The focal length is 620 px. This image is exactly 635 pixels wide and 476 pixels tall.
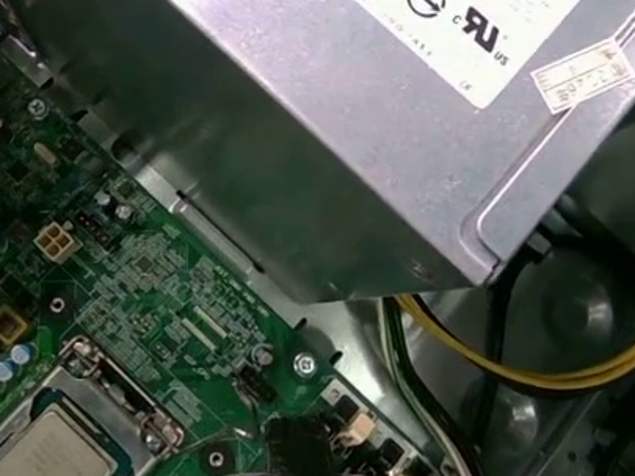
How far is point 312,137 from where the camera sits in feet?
0.282

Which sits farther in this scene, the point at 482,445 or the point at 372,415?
the point at 482,445

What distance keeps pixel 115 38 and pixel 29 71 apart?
0.121 m

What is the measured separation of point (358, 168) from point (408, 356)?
14.5 cm

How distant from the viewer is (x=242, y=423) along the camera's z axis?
0.215 metres

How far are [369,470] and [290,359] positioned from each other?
45mm

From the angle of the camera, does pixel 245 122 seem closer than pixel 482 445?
Yes

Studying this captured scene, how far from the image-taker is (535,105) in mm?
91

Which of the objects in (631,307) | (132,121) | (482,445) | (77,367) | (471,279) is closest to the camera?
(471,279)

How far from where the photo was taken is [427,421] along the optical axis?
224mm

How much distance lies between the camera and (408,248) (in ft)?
0.309

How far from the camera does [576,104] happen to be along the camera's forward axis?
0.092m

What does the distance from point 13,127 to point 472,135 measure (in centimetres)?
18.2

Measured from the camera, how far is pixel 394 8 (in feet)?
0.293

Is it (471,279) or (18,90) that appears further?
(18,90)

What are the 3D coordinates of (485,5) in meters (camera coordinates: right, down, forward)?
(0.025, -0.035, 0.092)

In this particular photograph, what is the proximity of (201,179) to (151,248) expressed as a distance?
5.1 cm

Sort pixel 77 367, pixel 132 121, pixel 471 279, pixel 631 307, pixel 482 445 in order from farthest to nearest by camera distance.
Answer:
pixel 631 307 → pixel 482 445 → pixel 77 367 → pixel 132 121 → pixel 471 279

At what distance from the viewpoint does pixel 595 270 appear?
25.8 cm

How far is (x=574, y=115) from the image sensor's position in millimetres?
92

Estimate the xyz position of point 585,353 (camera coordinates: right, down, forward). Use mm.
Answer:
(104, 44, 254)

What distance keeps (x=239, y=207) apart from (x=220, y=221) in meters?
0.046

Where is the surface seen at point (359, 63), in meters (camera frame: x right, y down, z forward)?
(0.006, -0.025, 0.087)
